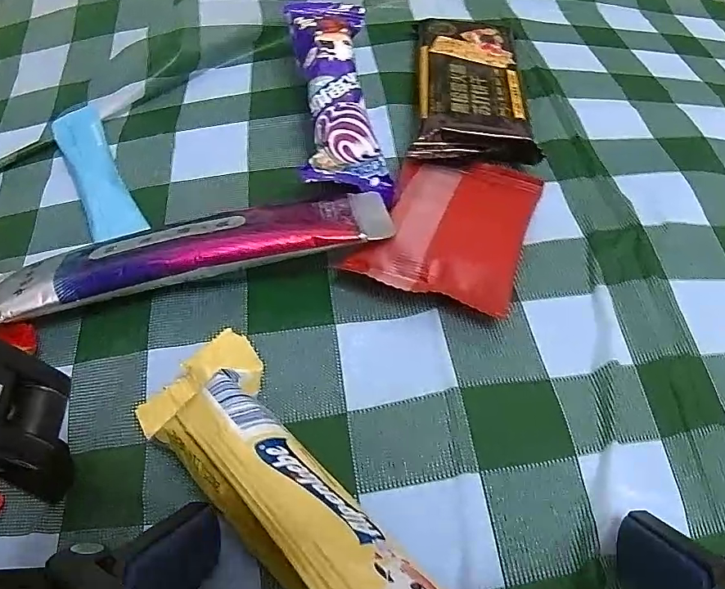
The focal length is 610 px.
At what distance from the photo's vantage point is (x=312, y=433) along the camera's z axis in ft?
0.514

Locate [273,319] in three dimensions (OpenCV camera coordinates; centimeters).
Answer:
(-2.7, 0.7, 18.3)

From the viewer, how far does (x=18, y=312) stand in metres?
0.177

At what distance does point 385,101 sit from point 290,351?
0.428 ft

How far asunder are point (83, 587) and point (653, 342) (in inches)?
6.36

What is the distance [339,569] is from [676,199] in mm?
188

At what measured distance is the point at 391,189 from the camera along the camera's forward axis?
0.211 m

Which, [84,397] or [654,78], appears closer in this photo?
[84,397]

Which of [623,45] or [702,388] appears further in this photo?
[623,45]

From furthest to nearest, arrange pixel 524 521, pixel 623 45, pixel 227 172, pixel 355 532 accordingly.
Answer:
pixel 623 45
pixel 227 172
pixel 524 521
pixel 355 532

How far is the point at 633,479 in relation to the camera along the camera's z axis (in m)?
0.139

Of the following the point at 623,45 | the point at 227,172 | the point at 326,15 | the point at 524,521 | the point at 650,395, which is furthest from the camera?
the point at 623,45

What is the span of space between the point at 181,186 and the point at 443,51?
0.126 m

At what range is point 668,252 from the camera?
7.59 inches

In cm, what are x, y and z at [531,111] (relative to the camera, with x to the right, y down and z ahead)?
(7.1, -8.0, 24.9)

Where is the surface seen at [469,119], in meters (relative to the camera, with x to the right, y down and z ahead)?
(0.039, -0.067, 0.224)

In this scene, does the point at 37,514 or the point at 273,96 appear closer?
the point at 37,514

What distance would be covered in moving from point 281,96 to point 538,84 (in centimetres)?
11.6

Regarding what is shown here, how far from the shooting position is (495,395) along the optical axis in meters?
0.160

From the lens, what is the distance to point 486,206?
202 mm

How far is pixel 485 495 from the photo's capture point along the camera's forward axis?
0.141 m

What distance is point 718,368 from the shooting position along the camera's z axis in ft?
0.526
